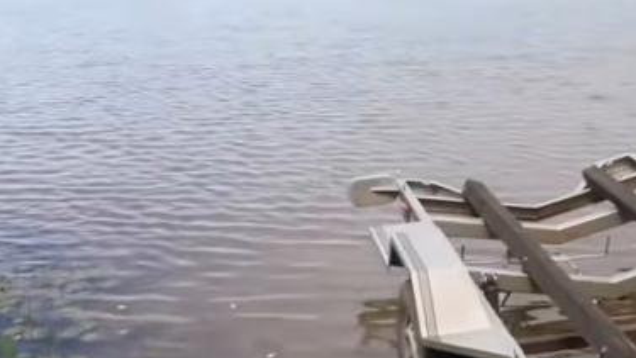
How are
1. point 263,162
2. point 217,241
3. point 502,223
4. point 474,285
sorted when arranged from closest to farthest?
1. point 474,285
2. point 502,223
3. point 217,241
4. point 263,162

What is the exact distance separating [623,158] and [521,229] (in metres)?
2.03

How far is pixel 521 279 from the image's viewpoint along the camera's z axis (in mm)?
6313

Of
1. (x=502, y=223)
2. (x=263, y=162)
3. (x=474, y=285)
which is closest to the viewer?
(x=474, y=285)

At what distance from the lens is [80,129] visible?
50.3 ft

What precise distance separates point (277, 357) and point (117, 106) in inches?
423

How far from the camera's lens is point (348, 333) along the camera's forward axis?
738cm

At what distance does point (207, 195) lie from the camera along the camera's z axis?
11.2 meters

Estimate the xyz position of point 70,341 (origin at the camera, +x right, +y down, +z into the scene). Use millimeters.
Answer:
(-1720, 1128, 7556)

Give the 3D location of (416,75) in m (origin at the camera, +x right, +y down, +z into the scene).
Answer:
(1.59, -1.68, 17.54)

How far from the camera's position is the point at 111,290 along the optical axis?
8.58 meters

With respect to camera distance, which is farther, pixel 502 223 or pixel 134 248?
pixel 134 248

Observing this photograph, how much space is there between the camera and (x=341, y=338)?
24.0 ft

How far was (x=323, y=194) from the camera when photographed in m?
10.9

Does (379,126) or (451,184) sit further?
(379,126)

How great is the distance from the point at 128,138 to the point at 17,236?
445cm

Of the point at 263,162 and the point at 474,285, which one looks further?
the point at 263,162

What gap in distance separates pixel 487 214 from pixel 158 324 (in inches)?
97.3

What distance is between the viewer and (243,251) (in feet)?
30.5

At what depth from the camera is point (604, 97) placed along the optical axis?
47.9 feet

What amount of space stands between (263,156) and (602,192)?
18.8 ft

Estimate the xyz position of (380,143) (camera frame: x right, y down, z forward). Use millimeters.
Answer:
(750, -429, 13017)

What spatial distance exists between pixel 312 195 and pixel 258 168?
1473 mm
